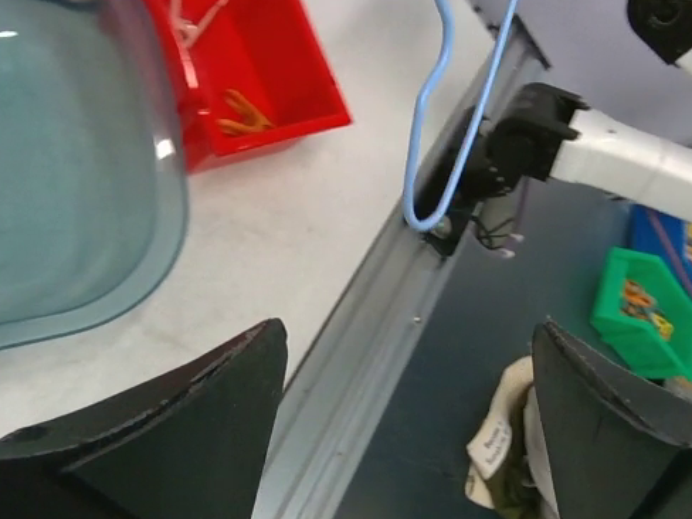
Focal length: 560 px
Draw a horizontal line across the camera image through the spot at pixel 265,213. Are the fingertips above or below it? below
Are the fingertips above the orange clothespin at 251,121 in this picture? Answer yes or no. no
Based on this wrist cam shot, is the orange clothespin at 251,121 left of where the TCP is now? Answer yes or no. yes
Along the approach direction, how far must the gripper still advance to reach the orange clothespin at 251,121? around 291 mm
